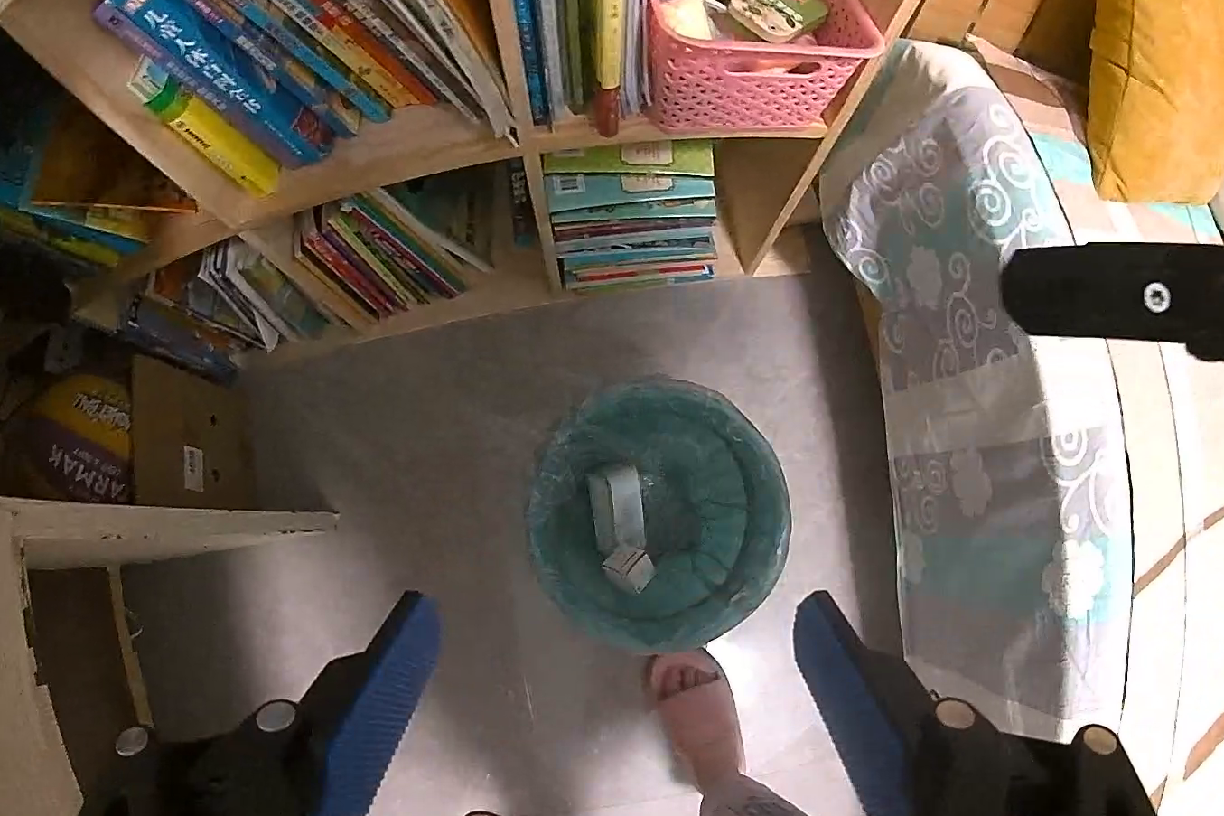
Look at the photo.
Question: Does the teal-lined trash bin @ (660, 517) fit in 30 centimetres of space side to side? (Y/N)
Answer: Y

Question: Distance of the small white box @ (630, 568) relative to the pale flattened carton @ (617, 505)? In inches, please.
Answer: about 3.0 inches

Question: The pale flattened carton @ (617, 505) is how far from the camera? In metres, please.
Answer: about 0.647 metres

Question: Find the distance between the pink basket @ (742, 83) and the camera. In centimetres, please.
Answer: about 35.4 centimetres

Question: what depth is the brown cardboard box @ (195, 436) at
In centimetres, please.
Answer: about 58.3 centimetres

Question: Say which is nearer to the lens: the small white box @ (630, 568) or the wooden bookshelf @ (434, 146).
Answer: the wooden bookshelf

